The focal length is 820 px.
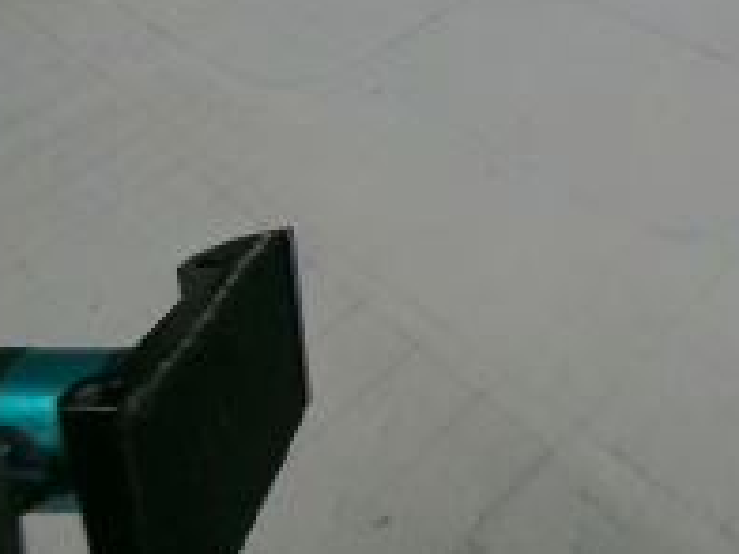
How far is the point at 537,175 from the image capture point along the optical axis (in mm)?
212

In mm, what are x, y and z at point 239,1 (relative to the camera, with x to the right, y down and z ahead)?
(-44, -97, 297)

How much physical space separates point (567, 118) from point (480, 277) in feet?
0.203

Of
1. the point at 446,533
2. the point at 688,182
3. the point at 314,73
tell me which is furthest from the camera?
the point at 314,73

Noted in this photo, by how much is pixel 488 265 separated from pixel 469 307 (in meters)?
0.013

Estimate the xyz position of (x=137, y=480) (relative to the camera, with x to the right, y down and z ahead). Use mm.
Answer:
(-18, 16, 72)

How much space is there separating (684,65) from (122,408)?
8.23 inches

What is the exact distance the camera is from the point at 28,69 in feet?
0.951

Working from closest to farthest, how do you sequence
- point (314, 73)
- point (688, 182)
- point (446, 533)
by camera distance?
point (446, 533) → point (688, 182) → point (314, 73)

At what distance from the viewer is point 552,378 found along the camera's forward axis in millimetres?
172

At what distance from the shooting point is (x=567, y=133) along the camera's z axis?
221mm

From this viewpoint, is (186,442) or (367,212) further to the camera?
(367,212)

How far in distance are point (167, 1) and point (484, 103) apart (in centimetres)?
13.3

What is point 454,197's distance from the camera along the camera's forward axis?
0.213 metres

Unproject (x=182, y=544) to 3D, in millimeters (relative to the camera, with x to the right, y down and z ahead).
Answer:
(-16, 24, 78)

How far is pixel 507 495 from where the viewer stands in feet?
0.517

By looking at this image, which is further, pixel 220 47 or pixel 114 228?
pixel 220 47

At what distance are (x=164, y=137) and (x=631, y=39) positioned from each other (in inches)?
5.67

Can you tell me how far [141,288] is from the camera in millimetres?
213

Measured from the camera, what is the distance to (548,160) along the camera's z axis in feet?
0.708

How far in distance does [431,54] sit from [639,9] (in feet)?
0.229

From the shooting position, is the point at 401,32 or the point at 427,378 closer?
the point at 427,378

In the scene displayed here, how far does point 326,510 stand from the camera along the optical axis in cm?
16.4
